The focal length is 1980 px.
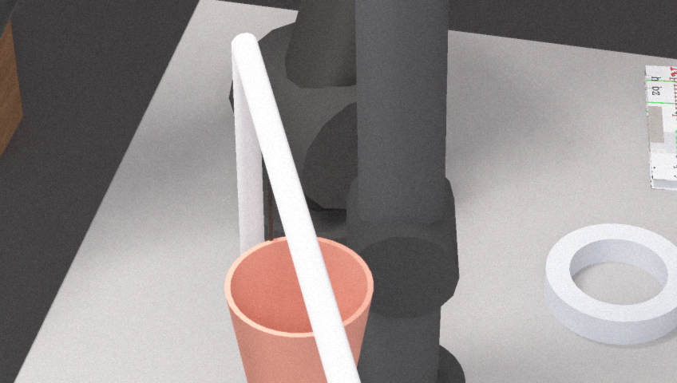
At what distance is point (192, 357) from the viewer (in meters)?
1.494

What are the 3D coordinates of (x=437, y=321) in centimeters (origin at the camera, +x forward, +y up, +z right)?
(137.7, -9.0, 6.9)

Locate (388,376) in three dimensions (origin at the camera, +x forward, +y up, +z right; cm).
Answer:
(139.0, -13.0, 3.5)

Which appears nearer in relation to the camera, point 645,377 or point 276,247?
point 276,247

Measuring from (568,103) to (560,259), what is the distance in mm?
233

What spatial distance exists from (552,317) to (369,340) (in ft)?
0.673

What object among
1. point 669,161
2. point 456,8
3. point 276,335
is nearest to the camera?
point 276,335

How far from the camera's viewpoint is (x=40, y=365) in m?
1.488

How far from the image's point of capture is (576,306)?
1.501 meters

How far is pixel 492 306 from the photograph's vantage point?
1536mm

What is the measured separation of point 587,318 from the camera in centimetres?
149.7

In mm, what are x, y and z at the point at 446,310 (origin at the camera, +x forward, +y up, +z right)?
(1532, -92, 84)

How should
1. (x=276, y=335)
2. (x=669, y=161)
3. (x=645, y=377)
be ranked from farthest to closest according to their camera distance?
(x=669, y=161)
(x=645, y=377)
(x=276, y=335)

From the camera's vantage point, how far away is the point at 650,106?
171.1cm

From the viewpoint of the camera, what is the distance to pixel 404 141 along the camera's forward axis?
1.253m

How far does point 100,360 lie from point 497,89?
1.521 ft

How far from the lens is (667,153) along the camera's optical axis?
166.2 cm

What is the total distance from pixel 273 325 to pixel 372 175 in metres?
0.203

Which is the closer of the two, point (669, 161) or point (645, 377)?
point (645, 377)

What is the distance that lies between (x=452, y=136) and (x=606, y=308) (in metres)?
0.263

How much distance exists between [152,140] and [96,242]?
0.443 feet

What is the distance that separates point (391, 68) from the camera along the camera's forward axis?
1216 millimetres

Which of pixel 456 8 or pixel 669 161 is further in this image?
pixel 456 8
